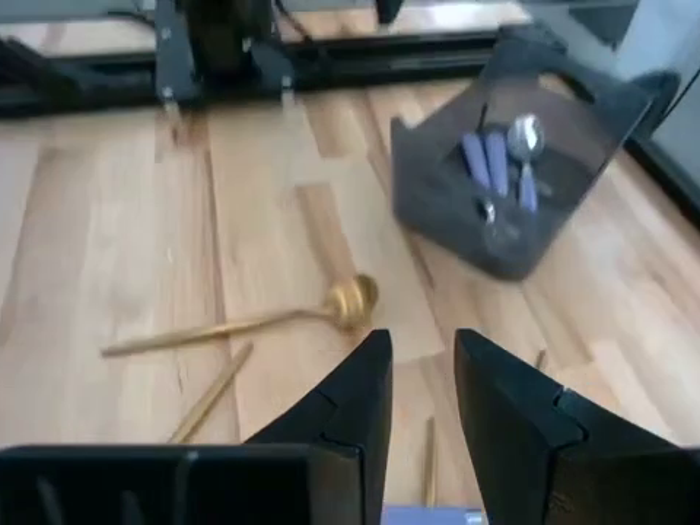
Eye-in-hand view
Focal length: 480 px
Operator: After a horizontal mirror of the image, is the silver spoon at pixel x=525, y=131 found to the right or left of the gold spoon at pixel x=347, y=306?
Robot: left
Operator: Where would you grab the silver spoon at pixel x=525, y=131, its left or right side, to pull it out toward the nearest side edge of the image?
Robot: right
